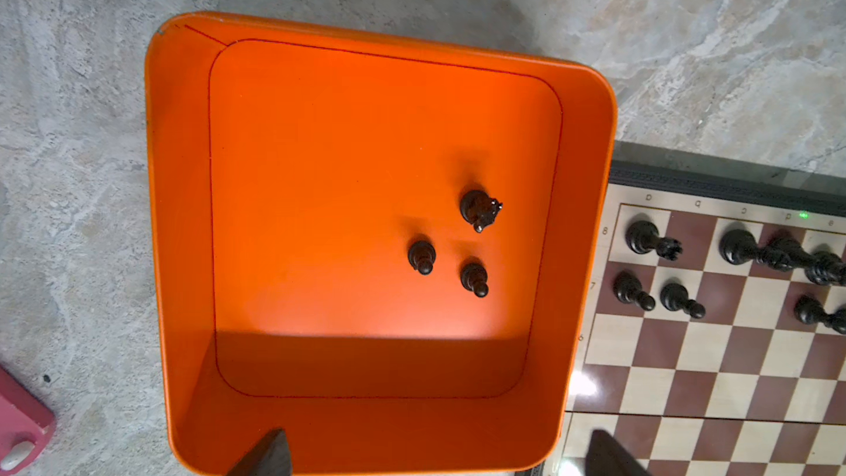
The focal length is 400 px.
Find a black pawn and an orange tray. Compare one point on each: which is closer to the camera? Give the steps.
Black pawn: pixel (676, 298), depth ≈ 22.9 cm
Orange tray: pixel (325, 137), depth ≈ 20.4 cm
Comparison: 20.4 < 22.9
Closer: orange tray
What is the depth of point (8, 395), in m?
0.206
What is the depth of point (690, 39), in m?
0.221
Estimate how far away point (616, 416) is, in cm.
25.2
